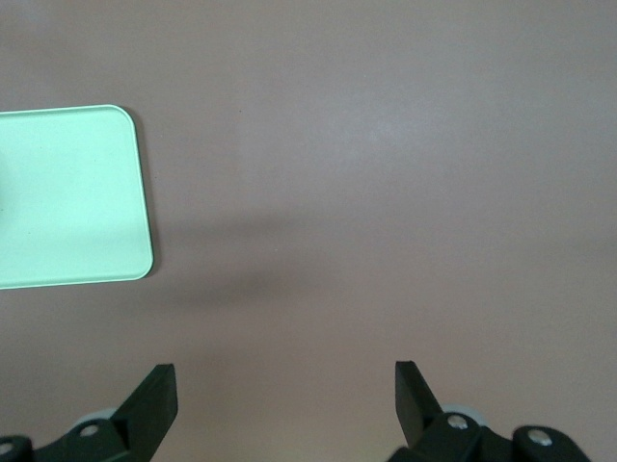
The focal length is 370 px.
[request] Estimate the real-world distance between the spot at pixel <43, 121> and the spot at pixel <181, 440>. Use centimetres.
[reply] ~56.2 centimetres
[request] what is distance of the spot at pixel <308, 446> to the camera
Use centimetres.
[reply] ~64.4 centimetres
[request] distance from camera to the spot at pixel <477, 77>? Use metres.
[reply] ~0.538 metres
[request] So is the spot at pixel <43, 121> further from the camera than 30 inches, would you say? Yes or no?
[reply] no
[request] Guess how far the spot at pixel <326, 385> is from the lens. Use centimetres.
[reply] ~62.4 centimetres
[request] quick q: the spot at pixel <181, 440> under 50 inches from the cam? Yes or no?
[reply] yes
